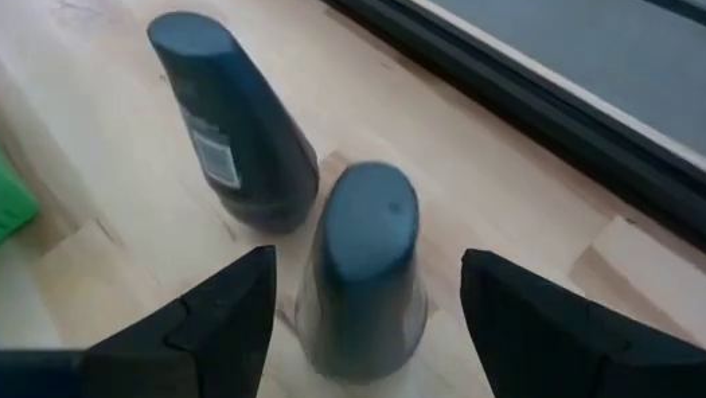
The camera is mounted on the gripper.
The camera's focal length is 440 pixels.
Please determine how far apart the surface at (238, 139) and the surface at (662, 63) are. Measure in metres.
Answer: Somewhere around 1.533 metres.
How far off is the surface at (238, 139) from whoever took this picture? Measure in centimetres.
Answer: Somewhere near 13.5 centimetres.
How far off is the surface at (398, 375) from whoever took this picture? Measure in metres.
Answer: Somewhere near 0.176 metres.
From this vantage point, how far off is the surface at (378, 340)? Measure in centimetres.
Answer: Estimated at 11.5 centimetres.
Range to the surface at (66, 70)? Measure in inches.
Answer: Around 10.5 inches.
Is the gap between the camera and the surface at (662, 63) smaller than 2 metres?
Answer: yes
